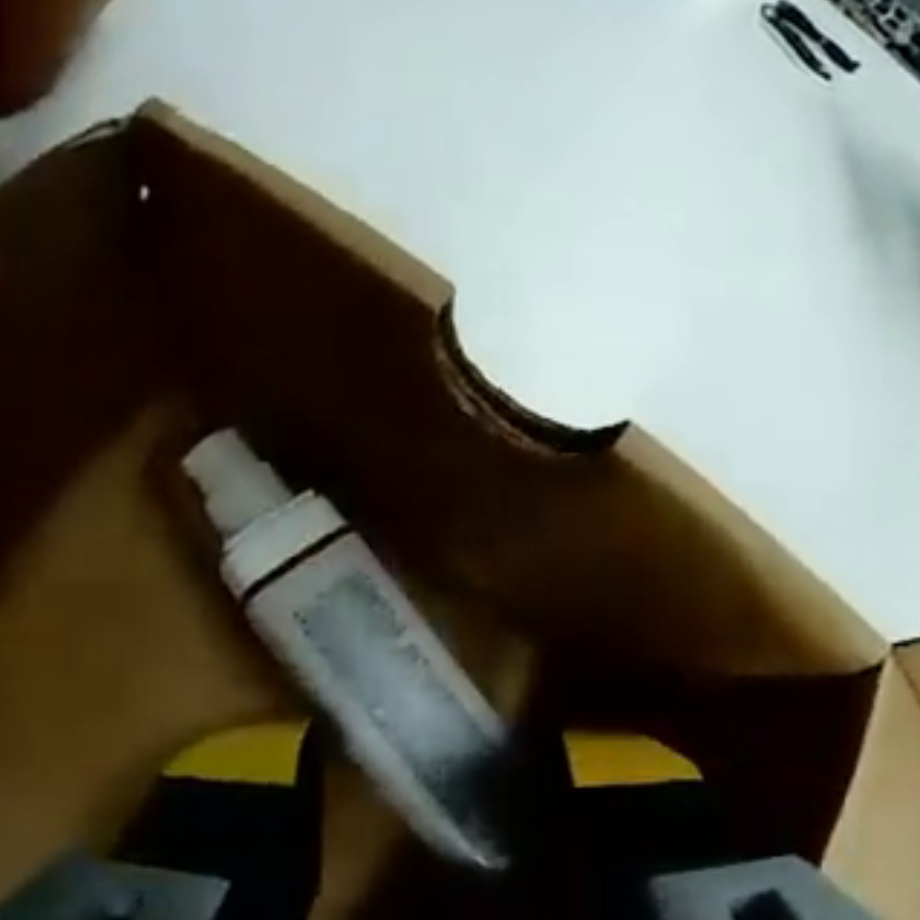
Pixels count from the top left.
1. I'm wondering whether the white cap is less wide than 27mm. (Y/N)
Y.
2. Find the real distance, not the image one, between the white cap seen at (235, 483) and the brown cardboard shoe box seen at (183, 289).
40mm.
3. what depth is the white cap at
120mm.
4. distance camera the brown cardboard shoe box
109mm.
